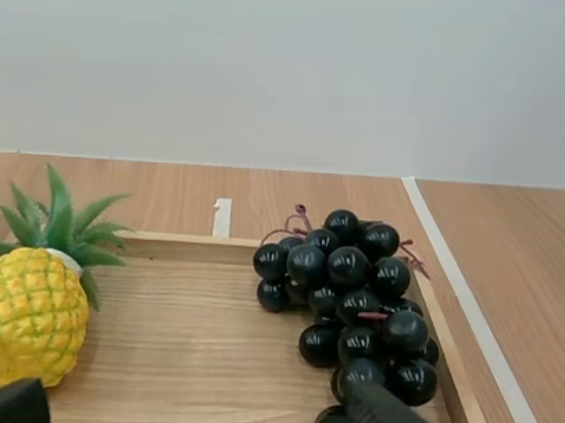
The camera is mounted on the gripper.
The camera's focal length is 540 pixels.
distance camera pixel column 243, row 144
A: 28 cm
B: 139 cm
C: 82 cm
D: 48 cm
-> D
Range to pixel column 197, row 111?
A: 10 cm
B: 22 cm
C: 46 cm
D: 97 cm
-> C
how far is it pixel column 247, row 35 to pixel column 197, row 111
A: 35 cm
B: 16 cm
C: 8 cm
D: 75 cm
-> C
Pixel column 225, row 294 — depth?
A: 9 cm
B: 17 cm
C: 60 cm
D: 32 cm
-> D
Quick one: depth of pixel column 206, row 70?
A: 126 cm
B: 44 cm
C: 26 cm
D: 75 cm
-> B
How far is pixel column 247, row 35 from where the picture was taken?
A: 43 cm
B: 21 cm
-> A
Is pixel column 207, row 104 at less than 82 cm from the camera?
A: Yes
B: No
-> A
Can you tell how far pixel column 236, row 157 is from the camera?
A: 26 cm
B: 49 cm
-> B
